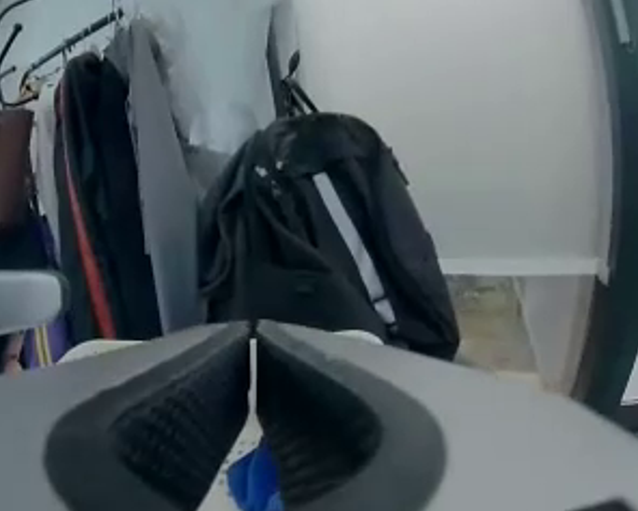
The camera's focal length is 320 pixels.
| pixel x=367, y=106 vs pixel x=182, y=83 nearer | Pixel x=182, y=83. |
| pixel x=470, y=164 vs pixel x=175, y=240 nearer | Pixel x=175, y=240. |
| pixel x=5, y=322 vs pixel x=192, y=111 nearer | Pixel x=5, y=322. |
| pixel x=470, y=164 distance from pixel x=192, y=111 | 30.2 inches. |
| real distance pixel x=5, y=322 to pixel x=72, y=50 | 39.4 inches. |
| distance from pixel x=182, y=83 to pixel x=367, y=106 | 22.8 inches. |
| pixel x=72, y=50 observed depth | 25.4 inches. |
